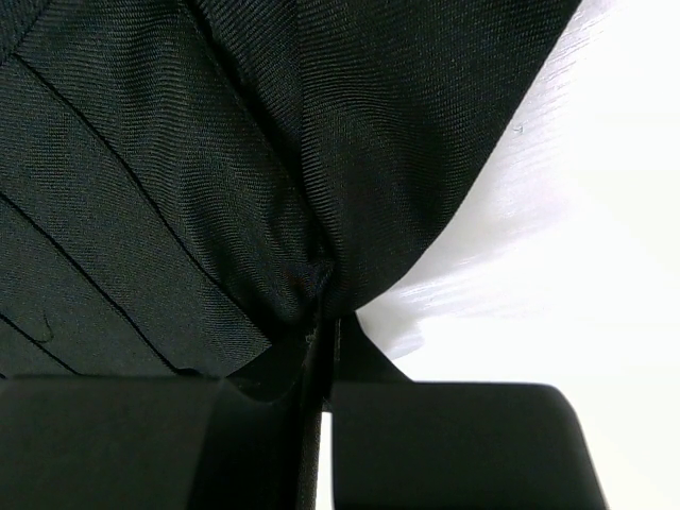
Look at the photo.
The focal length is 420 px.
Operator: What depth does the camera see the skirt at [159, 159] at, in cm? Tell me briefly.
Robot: About 11.5 cm.
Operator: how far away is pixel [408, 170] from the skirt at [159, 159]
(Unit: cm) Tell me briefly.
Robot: 6.8 cm or so.
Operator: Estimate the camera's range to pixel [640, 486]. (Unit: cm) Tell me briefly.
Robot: It's 20.5 cm away.
